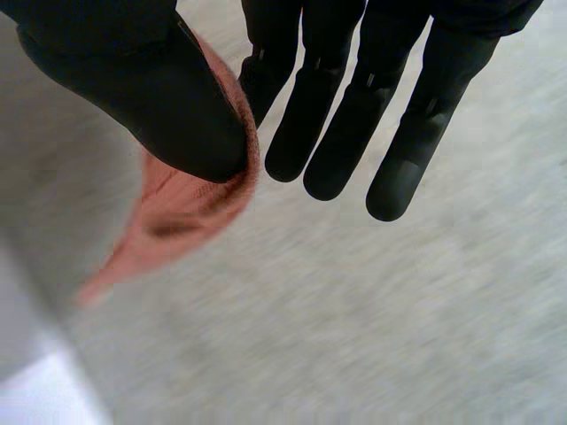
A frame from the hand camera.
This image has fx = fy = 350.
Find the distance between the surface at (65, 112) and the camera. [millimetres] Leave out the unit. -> 552
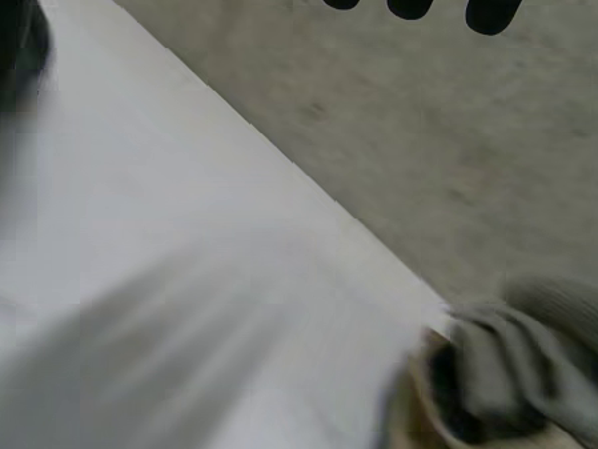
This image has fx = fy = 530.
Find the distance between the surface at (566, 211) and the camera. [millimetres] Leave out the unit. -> 630
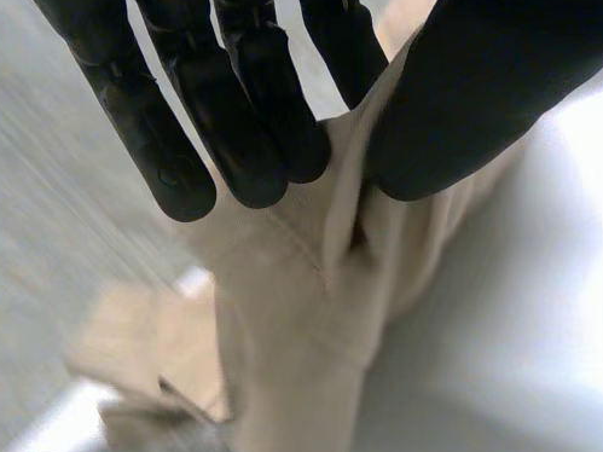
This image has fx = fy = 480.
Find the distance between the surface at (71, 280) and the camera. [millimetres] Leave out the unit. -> 583
